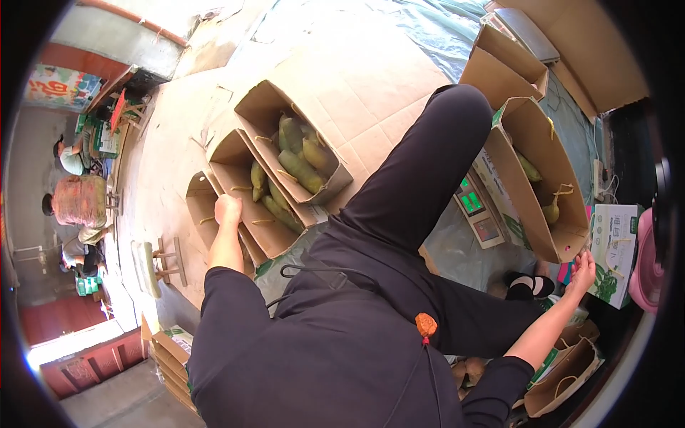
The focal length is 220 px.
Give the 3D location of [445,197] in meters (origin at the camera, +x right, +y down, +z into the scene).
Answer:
(0.184, -0.026, 0.338)

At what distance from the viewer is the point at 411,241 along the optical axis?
0.375 metres

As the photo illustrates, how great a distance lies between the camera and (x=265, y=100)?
592mm

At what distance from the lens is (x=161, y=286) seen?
108.5 cm

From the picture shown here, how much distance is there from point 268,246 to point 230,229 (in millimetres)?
144

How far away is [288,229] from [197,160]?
67.1cm

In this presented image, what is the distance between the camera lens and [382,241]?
0.368 metres

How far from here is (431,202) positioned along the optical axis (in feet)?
1.112

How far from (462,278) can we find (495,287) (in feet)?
0.467

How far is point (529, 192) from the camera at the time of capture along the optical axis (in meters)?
0.312

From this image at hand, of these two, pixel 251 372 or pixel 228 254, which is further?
pixel 228 254

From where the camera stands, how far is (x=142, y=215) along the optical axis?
3.750ft

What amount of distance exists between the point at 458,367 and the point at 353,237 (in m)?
0.832

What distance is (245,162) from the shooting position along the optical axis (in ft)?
2.153

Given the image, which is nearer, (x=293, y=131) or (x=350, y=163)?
(x=293, y=131)

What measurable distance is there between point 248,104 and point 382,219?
1.666 feet

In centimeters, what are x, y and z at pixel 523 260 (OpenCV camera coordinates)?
(70.0, 17.7, 57.8)

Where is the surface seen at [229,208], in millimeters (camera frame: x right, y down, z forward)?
(-257, -11, 483)

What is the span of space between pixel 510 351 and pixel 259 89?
0.877 metres

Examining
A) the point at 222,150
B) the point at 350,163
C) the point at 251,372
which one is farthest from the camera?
the point at 350,163

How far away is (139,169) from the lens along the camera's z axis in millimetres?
1169

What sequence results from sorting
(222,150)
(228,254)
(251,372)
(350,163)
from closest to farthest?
(251,372) → (228,254) → (222,150) → (350,163)

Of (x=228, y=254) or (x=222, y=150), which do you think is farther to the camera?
(x=222, y=150)
